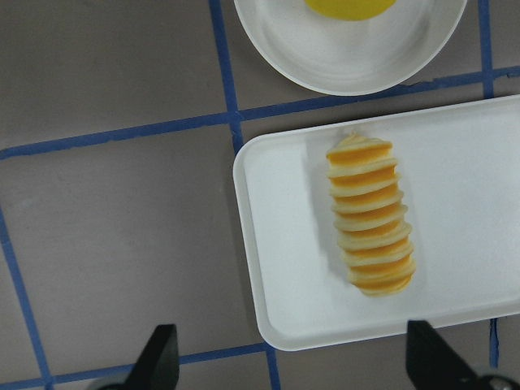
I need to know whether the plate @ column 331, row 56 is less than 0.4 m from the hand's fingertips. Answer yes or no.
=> Yes
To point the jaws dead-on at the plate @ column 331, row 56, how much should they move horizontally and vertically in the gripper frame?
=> Right by 0.049 m / up by 0.165 m
